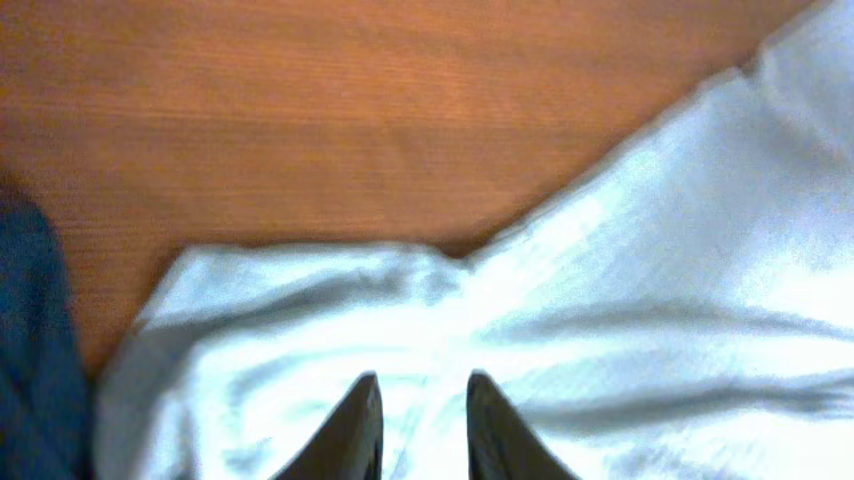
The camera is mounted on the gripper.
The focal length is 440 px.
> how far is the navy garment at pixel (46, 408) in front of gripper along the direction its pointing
Around 4.2cm to go.
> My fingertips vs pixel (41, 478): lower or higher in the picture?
In the picture, the fingertips appear higher than pixel (41, 478).
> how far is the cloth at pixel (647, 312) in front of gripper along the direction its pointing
Around 14.4cm to go.
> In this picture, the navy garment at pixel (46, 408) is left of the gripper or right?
Hmm, left.
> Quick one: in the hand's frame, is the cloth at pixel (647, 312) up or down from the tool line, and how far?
The TCP, moving up or down in the gripper's frame to center on the cloth at pixel (647, 312), needs to go 8.1cm down.
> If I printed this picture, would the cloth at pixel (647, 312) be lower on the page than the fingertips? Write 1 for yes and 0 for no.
0.
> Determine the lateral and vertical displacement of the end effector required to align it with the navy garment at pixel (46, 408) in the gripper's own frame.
It's 13.9cm left and 5.2cm down in the gripper's frame.
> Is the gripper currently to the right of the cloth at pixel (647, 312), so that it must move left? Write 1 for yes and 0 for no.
0
